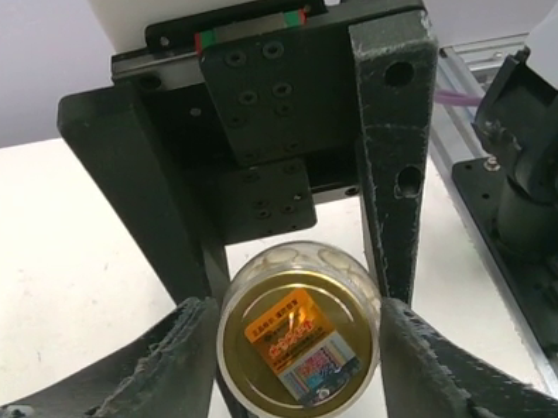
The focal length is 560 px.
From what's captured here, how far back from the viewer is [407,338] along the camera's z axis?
0.110 m

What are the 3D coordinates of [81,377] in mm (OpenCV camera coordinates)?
(-33, 28, 90)

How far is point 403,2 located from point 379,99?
2.5cm

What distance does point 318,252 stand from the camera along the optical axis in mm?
152

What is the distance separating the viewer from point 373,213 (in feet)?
0.542

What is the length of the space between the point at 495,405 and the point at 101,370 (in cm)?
6.4

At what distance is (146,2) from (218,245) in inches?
3.47

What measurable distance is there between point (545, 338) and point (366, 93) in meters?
0.296

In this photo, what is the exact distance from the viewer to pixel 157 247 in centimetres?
16.8

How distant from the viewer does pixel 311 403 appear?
133 mm

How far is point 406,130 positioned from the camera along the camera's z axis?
153 mm

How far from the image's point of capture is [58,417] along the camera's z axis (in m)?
0.071

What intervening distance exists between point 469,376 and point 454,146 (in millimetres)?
470

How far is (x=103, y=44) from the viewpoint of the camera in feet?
1.977

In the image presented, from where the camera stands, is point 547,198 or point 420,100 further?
point 547,198

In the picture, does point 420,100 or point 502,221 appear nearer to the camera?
point 420,100

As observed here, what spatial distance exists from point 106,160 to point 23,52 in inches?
20.47

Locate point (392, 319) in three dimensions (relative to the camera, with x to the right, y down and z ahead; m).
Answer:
(0.026, 0.026, 0.127)

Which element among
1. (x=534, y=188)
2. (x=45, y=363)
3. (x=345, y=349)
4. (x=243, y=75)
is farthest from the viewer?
(x=45, y=363)

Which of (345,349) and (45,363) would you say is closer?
(345,349)

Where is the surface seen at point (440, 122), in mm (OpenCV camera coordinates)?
(163, -87, 561)

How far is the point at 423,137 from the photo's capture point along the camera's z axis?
0.509 ft

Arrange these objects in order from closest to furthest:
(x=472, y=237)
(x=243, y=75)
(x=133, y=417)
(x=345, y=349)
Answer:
(x=133, y=417) < (x=345, y=349) < (x=243, y=75) < (x=472, y=237)
